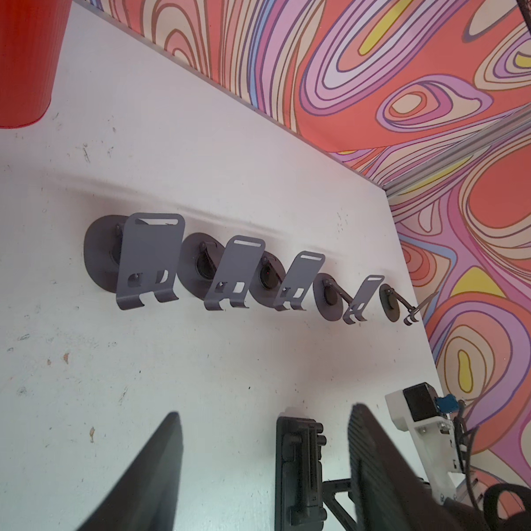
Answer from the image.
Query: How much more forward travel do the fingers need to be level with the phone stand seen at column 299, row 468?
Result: about 0.152 m
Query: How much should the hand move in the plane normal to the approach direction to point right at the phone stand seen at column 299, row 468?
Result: right: 0.053 m, down: 0.284 m
